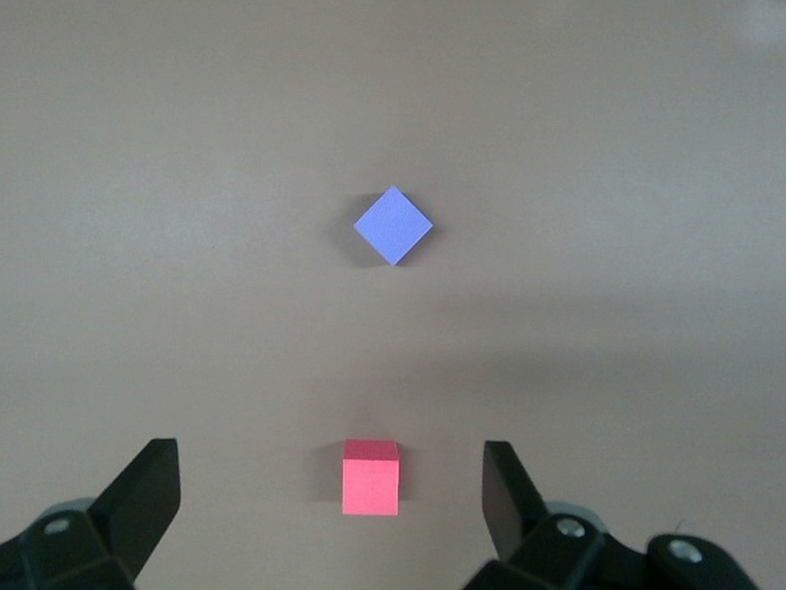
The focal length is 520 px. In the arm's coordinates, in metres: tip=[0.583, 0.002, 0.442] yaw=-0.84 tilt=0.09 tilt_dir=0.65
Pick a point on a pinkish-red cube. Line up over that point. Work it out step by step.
Pinkish-red cube: at (372, 463)
Going straight down, the gripper lands at: (353, 327)
Gap right in the image ~ 0.019 m
Gap up in the image ~ -0.142 m
Image right, in the arm's axes = (cos(yaw), sin(yaw)) = (cos(-0.84), sin(-0.84)) = (0.667, -0.745)
Image up, in the arm's axes = (-sin(yaw), cos(yaw)) = (0.745, 0.667)
Move = gap right * image right + gap up * image up = 0.019 * (0.667, -0.745) + (-0.142) * (0.745, 0.667) = (-0.093, -0.109) m
Target = tip + move = (0.583, 0.002) + (-0.093, -0.109) = (0.490, -0.107) m
Length of the move = sqrt((-0.093)**2 + (-0.109)**2) = 0.143 m
Lined up already (within 0.02 m)? 0.143 >= 0.02, so no
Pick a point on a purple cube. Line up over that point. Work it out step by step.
Purple cube: at (393, 223)
Going straight down, the gripper lands at: (353, 327)
Gap right in the image ~ 0.046 m
Gap up in the image ~ 0.114 m
Image right, in the arm's axes = (cos(yaw), sin(yaw)) = (cos(-0.84), sin(-0.84)) = (0.667, -0.745)
Image up, in the arm's axes = (-sin(yaw), cos(yaw)) = (0.745, 0.667)
Move = gap right * image right + gap up * image up = 0.046 * (0.667, -0.745) + 0.114 * (0.745, 0.667) = (0.116, 0.042) m
Target = tip + move = (0.583, 0.002) + (0.116, 0.042) = (0.699, 0.044) m
Length of the move = sqrt(0.116**2 + 0.042**2) = 0.123 m
Lined up already (within 0.02 m)? 0.123 >= 0.02, so no
